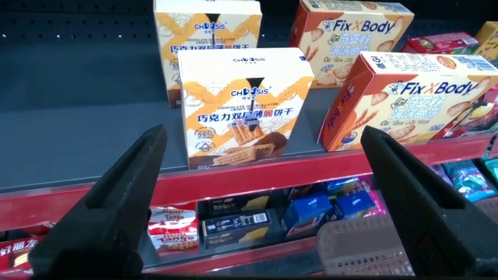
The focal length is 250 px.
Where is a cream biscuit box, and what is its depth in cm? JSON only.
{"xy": [236, 105], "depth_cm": 23.4}
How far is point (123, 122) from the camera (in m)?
0.35
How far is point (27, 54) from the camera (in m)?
0.41
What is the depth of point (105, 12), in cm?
41.3
